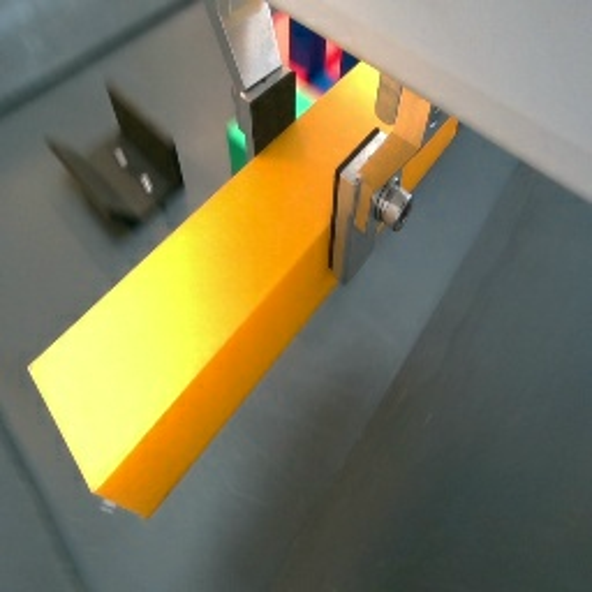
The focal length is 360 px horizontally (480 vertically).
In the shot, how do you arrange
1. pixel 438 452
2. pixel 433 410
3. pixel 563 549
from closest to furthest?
pixel 563 549 → pixel 438 452 → pixel 433 410

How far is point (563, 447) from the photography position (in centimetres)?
18.0

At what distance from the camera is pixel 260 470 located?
0.888 ft

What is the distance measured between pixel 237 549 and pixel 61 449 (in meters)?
0.150

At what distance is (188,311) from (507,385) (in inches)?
7.81

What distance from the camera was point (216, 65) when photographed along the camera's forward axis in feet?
1.696

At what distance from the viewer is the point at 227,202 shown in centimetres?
14.1

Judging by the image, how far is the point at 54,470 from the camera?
0.271 meters

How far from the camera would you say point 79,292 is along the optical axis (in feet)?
1.126

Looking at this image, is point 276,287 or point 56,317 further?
point 56,317

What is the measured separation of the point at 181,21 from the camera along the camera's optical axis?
574 mm

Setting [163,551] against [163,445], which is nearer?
[163,445]

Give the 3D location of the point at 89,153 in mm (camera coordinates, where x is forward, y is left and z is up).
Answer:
(424, 238, 126)

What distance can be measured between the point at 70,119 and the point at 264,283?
46.8 cm

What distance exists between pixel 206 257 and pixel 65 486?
0.739 feet

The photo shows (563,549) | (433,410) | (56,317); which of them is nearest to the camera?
(563,549)

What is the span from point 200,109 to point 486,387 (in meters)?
0.411

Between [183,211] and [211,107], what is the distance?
14.5 centimetres

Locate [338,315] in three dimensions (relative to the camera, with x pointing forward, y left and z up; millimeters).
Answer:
(331, -45, -14)

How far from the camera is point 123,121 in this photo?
1.380ft

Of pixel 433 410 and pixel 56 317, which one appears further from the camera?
pixel 56 317

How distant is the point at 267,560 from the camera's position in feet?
0.803

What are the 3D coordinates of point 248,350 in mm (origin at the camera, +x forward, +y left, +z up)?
(129, 15, -15)
